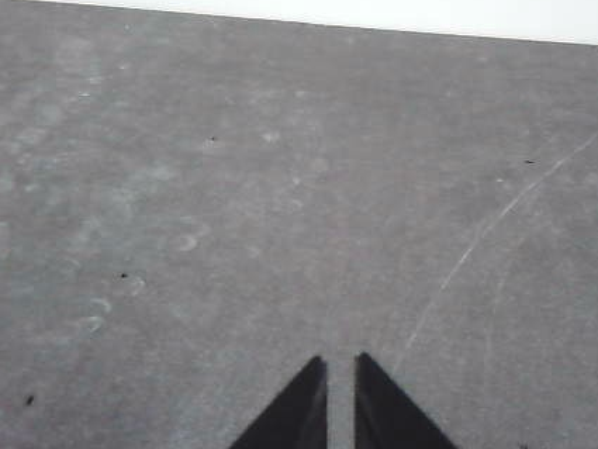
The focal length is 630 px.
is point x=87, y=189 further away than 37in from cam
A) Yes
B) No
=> B) No
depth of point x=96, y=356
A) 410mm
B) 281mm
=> B) 281mm
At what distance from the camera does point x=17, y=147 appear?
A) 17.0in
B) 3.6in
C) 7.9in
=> A) 17.0in
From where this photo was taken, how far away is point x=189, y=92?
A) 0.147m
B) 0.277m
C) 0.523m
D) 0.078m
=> C) 0.523m
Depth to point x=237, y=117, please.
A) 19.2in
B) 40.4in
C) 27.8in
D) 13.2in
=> A) 19.2in
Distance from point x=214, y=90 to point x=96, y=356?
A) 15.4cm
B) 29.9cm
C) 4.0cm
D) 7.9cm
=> B) 29.9cm
